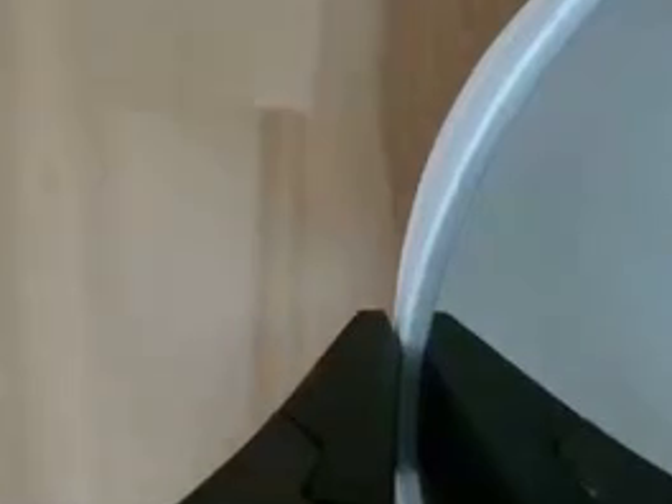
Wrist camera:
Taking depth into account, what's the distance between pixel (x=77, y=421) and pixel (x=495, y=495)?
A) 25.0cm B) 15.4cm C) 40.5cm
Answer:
B
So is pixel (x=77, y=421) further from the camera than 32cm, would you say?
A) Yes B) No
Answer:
B
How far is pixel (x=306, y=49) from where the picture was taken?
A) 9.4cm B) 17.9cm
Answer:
B
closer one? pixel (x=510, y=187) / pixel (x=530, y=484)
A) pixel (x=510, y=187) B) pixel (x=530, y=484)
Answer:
B
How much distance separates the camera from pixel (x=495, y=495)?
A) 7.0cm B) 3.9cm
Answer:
A
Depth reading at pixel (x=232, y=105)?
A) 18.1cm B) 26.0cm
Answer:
A
